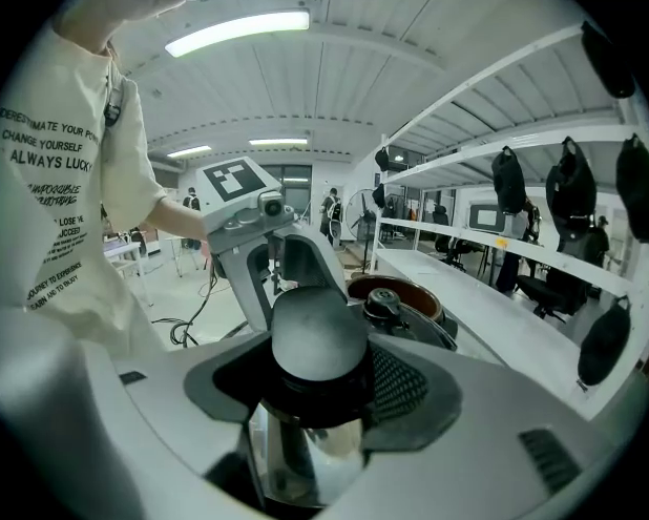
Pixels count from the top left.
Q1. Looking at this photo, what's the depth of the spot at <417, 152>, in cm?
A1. Its depth is about 152.4 cm.

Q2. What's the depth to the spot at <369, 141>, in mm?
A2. The spot at <369, 141> sits about 3180 mm away.

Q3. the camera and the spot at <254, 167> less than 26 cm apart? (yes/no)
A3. Yes

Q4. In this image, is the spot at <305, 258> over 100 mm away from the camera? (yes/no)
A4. Yes

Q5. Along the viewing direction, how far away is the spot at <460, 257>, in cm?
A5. Its depth is about 234.1 cm.

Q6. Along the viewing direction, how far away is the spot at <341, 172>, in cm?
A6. Approximately 448.3 cm.

